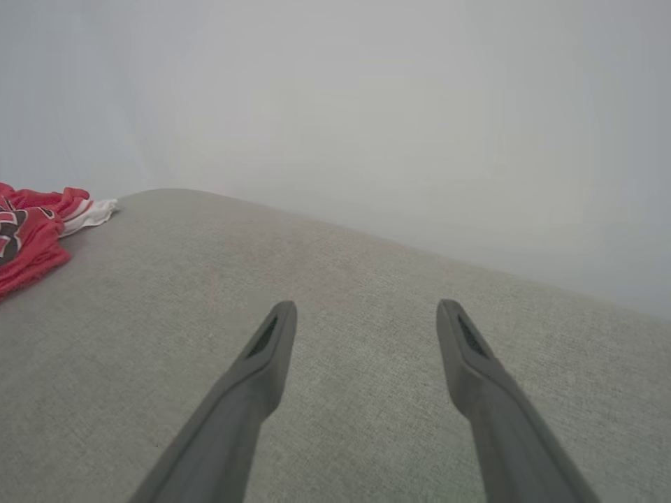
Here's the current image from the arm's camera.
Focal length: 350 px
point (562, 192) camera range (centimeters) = 34.6
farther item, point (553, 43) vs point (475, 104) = point (475, 104)
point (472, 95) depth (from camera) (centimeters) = 34.9
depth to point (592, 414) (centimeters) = 18.6
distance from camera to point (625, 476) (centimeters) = 15.9
